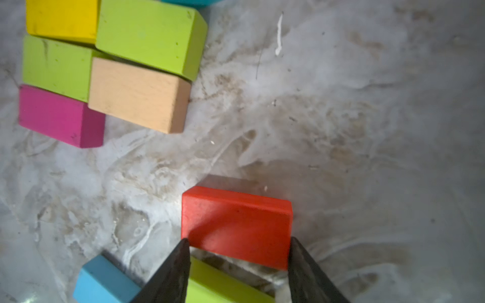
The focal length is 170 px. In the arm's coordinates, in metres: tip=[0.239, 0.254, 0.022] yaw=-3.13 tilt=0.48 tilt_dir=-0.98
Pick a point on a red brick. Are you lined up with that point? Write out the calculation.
Red brick: at (236, 225)
Going straight down, the gripper lands at: (240, 247)
Error right in the picture ~ 0.000 m
Error up in the picture ~ 0.015 m
Picture right, in the arm's axes = (cos(yaw), sin(yaw)) = (cos(-3.13), sin(-3.13)) = (-1.000, -0.012)
Picture up, in the arm's axes = (-sin(yaw), cos(yaw)) = (0.012, -1.000)
Move = error right * picture right + error up * picture up = 0.000 * (-1.000, -0.012) + 0.015 * (0.012, -1.000) = (0.000, -0.015) m
Target = tip + move = (0.239, 0.254) + (0.000, -0.015) = (0.239, 0.239) m
Distance to move = sqrt(0.000**2 + (-0.015)**2) = 0.015 m
Lined up (within 0.02 m)? 0.015 < 0.02, so yes
